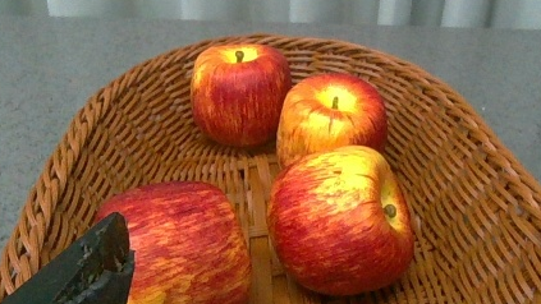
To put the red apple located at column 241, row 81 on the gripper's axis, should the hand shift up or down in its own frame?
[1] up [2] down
[2] down
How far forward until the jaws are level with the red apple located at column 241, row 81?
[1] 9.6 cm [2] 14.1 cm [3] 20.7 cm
[3] 20.7 cm
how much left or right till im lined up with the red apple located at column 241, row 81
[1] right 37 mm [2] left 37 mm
[2] left 37 mm
